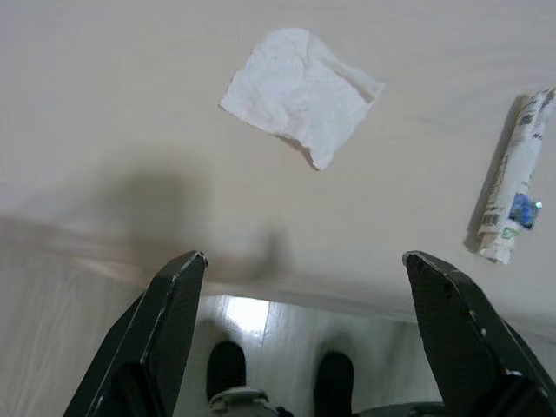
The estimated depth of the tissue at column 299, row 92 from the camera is 26.5 cm.
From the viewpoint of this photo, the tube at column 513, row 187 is 26.4 cm away.
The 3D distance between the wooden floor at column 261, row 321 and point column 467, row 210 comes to 48.0 cm.
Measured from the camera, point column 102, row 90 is 24.1 cm away.
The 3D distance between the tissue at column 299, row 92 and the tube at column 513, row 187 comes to 17.6 cm.
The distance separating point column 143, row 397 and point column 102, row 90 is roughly 22.9 cm.
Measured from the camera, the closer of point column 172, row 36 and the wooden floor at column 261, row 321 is point column 172, row 36.
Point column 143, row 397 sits 6.8 cm from the camera.
